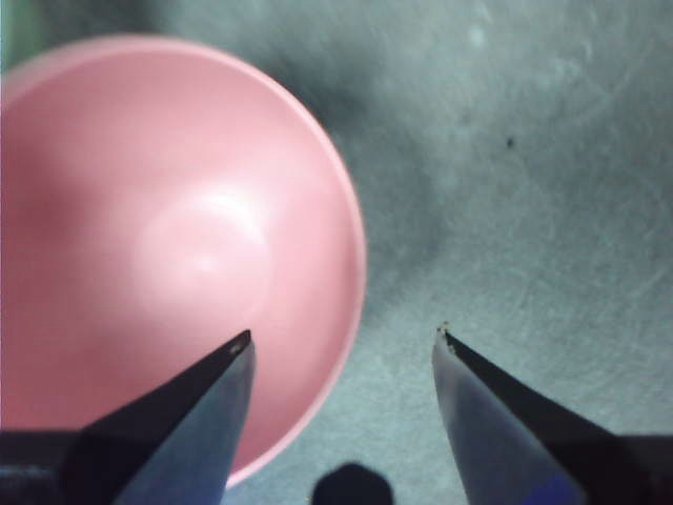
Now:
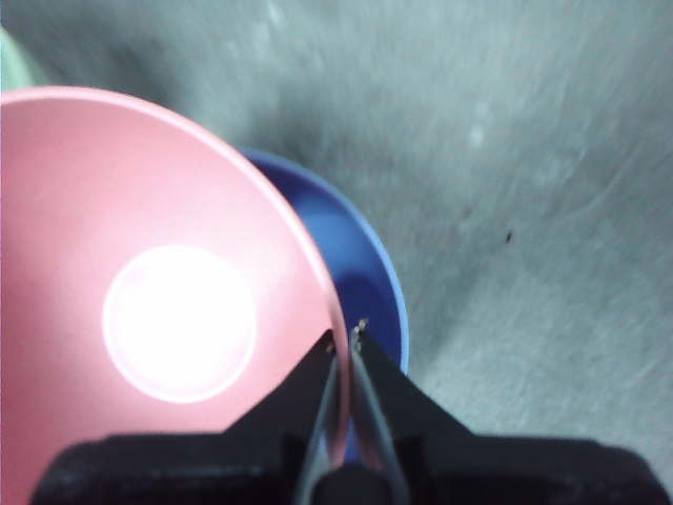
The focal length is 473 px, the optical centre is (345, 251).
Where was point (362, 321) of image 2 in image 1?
moved
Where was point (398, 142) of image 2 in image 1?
[392, 45]
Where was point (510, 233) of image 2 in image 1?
[511, 138]
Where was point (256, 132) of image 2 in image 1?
[243, 38]
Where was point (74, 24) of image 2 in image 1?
out of view
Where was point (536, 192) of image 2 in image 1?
[539, 94]
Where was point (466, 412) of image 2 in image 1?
[464, 326]
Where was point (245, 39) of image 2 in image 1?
out of view
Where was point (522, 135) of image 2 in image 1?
[524, 34]
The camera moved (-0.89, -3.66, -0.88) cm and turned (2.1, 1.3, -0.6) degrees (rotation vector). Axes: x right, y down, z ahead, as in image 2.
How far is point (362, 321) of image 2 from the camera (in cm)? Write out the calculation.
Match in image 1: it moved, so can't triangulate
Estimated depth ≈ 20.6 cm
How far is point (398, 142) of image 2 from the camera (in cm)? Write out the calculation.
Match in image 1: (392, 45)
Lens distortion: small
Corrected for the turn = (392, 45) rotated by (-2.1, -1.3, 0.6) degrees = (383, 66)
Shift in y = 66 - 142 = -76 px
Pixels from centre = 66 - 251 = -185 px
Depth = (focal length · move down - pixels from centre · move ahead) / shift = (473 · (-3.66) - (-185) · (-0.88)) / (-76) = (-1731.18 - 162.8) / (-76) = -1893.98 / (-76) = 24.9 cm
